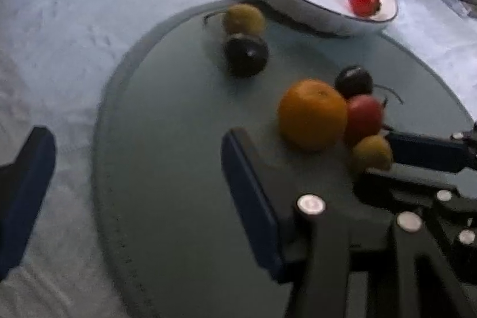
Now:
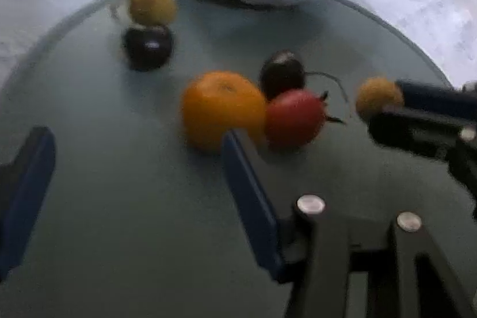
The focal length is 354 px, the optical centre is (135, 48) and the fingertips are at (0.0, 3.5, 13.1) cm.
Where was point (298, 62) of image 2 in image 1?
[369, 75]
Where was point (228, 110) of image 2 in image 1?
[322, 113]
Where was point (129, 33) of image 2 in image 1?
[229, 41]
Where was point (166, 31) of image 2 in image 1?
[262, 43]
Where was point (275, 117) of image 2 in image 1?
[352, 122]
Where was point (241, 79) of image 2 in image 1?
[329, 87]
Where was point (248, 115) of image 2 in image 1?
[337, 118]
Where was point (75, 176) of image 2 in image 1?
[172, 169]
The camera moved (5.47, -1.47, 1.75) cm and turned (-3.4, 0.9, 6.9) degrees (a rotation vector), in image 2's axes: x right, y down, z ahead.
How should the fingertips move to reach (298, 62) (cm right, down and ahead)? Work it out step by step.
In image 1: (369, 75)
Lens distortion: too large to triangulate
Estimated depth ≈ 17.1 cm
Right of the camera ≈ 8.5 cm
Down from the camera ≈ 0.7 cm
From the fingertips = (right, down, depth) - fingertips = (8.5, 0.7, 17.1) - (0.0, 3.5, 13.1) = (8.5, -2.8, 4.0) cm
Between the fingers? no
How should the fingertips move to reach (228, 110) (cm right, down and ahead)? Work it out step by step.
In image 1: (322, 113)
Lens distortion: too large to triangulate
Estimated depth ≈ 14.1 cm
Right of the camera ≈ 3.8 cm
Down from the camera ≈ 2.6 cm
From the fingertips = (right, down, depth) - fingertips = (3.8, 2.6, 14.1) - (0.0, 3.5, 13.1) = (3.8, -0.9, 1.0) cm
Between the fingers? maybe
